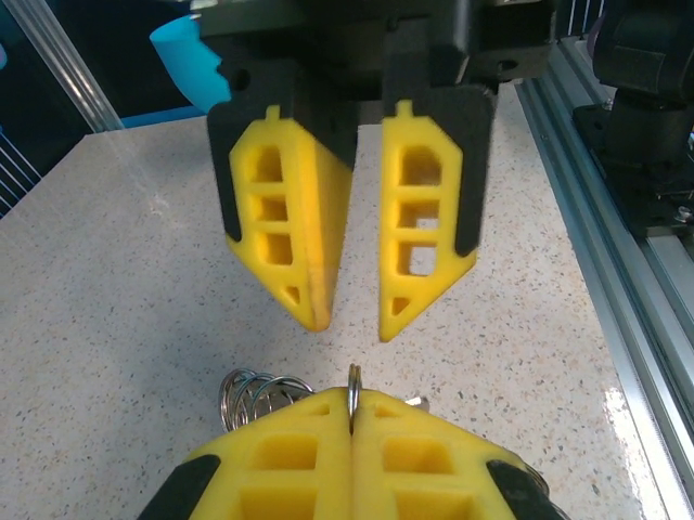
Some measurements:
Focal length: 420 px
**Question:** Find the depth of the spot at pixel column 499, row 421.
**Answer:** I'd say 25.8 cm.

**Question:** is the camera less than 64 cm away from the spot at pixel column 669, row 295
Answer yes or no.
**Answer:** yes

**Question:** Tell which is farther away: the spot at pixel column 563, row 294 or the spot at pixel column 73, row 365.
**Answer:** That would be the spot at pixel column 73, row 365.

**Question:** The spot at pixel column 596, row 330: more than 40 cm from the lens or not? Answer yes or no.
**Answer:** no

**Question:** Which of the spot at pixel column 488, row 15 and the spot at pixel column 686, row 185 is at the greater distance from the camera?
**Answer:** Probably the spot at pixel column 686, row 185.

